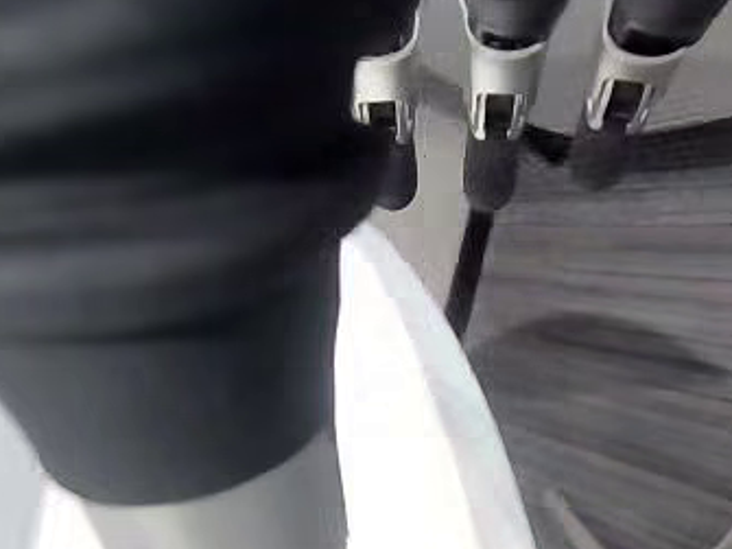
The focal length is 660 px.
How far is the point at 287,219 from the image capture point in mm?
54

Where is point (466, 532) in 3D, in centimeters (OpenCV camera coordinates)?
(2.5, 6.3, 15.5)

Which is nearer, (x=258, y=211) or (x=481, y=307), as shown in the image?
(x=258, y=211)

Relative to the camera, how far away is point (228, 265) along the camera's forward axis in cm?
5.2

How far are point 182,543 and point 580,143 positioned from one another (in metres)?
0.141

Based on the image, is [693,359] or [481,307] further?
[481,307]

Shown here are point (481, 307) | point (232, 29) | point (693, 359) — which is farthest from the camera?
point (481, 307)

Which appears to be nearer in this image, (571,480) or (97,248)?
(97,248)

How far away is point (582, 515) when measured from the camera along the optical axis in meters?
0.768

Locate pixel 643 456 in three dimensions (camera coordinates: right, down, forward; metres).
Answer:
(0.322, 0.208, 0.727)

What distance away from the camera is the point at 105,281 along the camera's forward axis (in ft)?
0.165

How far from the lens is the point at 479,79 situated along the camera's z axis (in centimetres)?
16.0

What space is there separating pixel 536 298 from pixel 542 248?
7.6cm

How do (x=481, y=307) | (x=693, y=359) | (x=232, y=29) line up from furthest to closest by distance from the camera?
(x=481, y=307)
(x=693, y=359)
(x=232, y=29)

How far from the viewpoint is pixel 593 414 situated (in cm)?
80.2

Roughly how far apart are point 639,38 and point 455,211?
945 millimetres

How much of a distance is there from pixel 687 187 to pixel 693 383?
245 mm

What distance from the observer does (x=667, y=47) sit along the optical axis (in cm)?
12.3

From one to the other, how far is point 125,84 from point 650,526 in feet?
2.565

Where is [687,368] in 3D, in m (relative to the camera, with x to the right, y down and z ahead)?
(0.364, 0.105, 0.718)

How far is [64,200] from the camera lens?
49 mm

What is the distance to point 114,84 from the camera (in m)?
0.044
